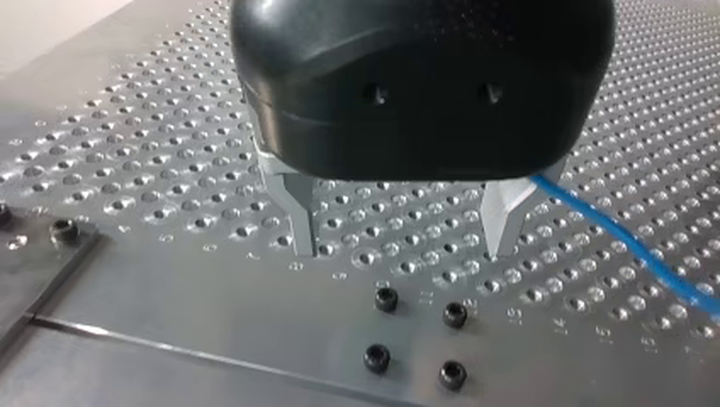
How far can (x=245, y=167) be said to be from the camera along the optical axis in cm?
28.5

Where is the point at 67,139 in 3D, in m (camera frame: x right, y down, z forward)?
(-0.162, -0.043, 0.281)

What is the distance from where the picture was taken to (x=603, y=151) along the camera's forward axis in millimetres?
357

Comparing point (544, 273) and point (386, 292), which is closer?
point (386, 292)

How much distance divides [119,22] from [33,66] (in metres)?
0.091

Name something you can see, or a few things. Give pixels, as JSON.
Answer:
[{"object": "cable", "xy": [634, 245]}]

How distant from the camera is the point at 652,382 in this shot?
0.698ft

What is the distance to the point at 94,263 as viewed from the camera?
0.218 metres

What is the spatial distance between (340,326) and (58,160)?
0.571 ft

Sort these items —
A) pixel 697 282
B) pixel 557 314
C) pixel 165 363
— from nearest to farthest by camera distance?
pixel 165 363 < pixel 557 314 < pixel 697 282

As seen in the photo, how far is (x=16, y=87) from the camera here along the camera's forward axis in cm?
31.2

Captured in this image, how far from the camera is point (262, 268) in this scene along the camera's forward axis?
9.05 inches

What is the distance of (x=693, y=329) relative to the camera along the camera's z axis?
0.239 meters

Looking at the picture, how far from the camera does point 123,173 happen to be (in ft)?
0.872

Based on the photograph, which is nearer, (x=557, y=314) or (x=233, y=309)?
(x=233, y=309)

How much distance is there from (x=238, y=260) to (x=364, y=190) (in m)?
0.085

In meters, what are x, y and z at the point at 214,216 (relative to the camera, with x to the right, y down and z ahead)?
(-0.074, -0.002, 0.251)
